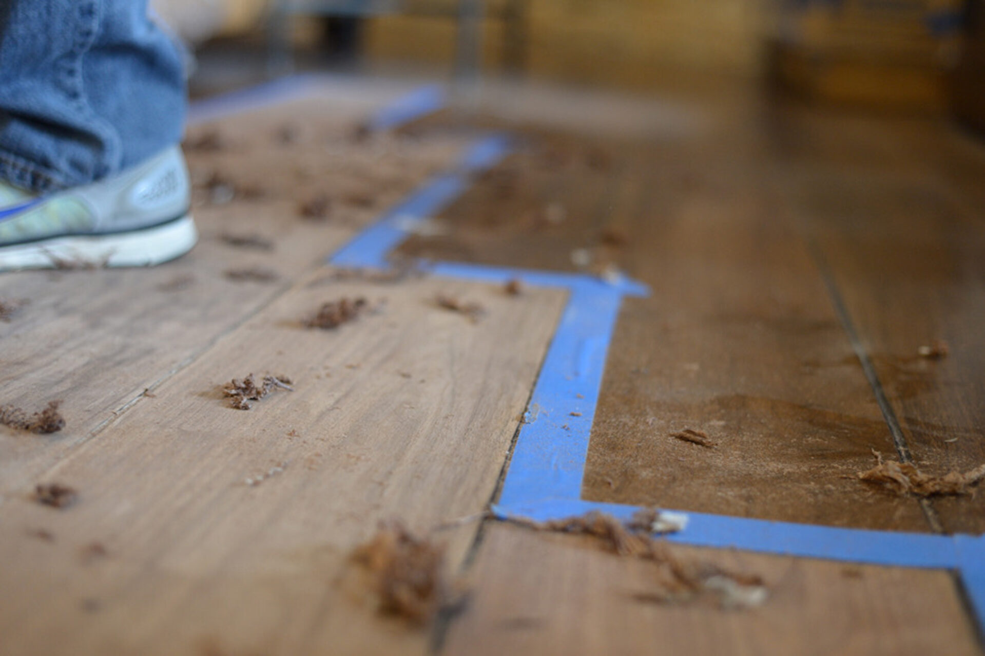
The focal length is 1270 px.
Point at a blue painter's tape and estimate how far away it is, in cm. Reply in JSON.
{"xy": [773, 535], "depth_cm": 46.9}
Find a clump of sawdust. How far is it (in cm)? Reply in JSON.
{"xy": [667, 562], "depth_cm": 44.9}
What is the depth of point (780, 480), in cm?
50.8
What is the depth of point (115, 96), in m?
0.68
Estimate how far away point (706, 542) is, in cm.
46.2
